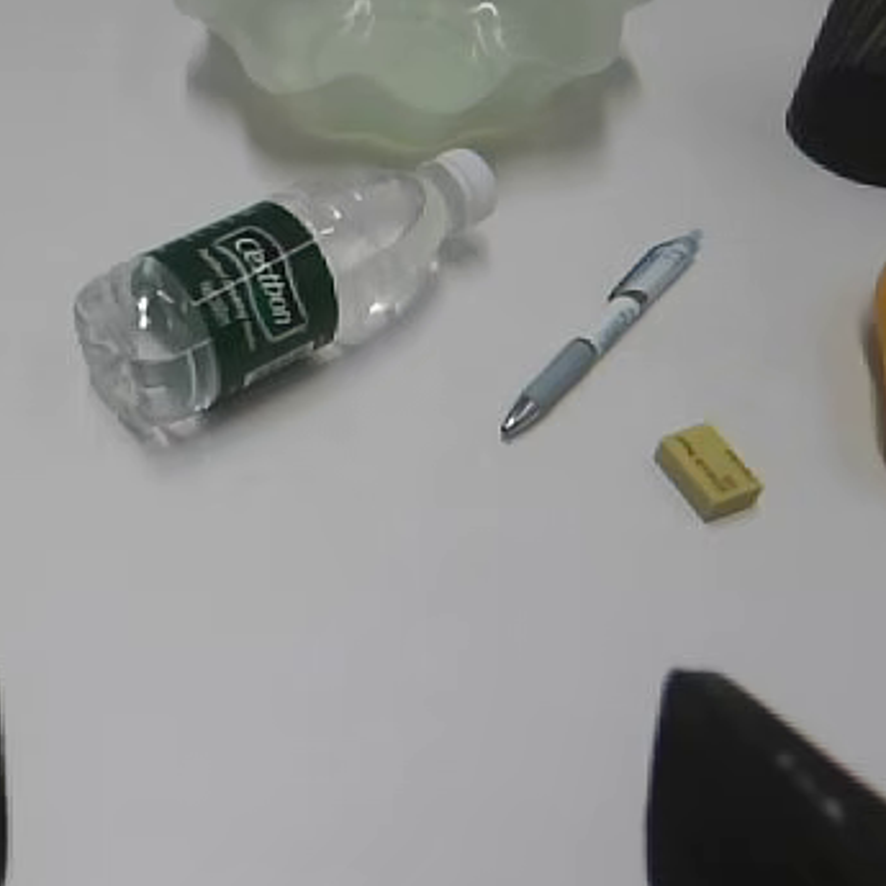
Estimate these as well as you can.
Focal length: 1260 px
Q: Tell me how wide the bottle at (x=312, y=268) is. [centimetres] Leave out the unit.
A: 5.5
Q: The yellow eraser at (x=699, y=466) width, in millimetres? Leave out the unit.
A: 24
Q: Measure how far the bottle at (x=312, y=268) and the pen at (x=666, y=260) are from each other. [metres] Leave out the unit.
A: 0.162
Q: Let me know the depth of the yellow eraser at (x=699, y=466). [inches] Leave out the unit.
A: 17.4
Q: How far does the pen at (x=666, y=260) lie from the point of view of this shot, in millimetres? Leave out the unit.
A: 515
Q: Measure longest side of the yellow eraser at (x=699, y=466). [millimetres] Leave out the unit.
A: 35
